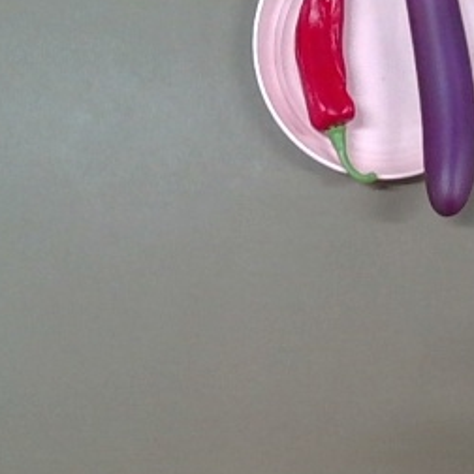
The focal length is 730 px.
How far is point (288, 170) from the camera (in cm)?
58.0
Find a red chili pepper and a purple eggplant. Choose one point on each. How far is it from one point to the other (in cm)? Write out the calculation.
Red chili pepper: at (322, 14), depth ≈ 53.4 cm
Purple eggplant: at (435, 14), depth ≈ 50.1 cm
Gap in the image plane ≈ 8.0 cm
Depth gap = 53.4 - 50.1 = 3.3 cm
Straight-line distance = sqrt(gap in the image plane^2 + depth gap^2) = sqrt(8.0^2 + 3.3^2) = 8.7 cm
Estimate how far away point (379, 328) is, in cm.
59.6
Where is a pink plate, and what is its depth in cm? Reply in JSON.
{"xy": [384, 130], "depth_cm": 57.1}
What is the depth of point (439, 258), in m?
0.588
